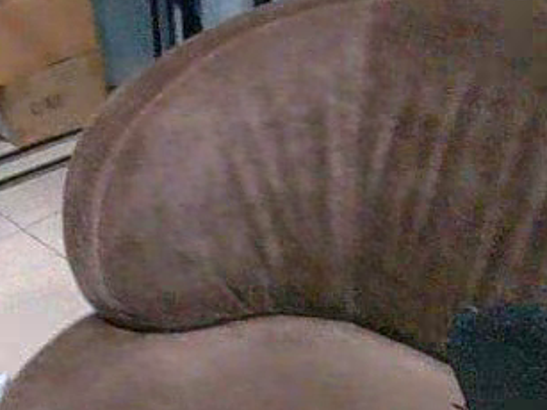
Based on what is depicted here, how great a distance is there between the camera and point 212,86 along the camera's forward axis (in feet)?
2.499

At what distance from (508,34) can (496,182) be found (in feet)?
0.445

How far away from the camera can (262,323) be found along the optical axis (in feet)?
2.721

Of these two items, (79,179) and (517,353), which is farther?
(79,179)

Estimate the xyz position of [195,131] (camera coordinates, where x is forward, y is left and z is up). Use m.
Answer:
(0.755, 0.083, 0.076)

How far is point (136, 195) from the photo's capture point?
2.452ft

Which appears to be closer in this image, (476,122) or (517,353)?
(517,353)

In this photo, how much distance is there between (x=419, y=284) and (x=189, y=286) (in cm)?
24.1

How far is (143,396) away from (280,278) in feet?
0.685

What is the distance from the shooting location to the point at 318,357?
767 millimetres

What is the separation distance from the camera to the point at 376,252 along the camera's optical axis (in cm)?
77.2

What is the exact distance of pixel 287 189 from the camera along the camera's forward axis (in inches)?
30.64

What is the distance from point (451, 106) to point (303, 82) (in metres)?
0.147

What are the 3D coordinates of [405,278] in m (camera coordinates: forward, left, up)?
(0.761, -0.131, -0.077)

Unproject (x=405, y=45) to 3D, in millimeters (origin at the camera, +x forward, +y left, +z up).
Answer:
(748, -126, 155)

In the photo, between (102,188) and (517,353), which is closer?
(517,353)

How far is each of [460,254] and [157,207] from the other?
0.303m

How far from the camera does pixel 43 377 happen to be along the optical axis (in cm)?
74.5

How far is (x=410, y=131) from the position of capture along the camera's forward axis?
0.737 m

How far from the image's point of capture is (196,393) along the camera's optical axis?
0.702 m

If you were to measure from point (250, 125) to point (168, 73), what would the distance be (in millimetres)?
105
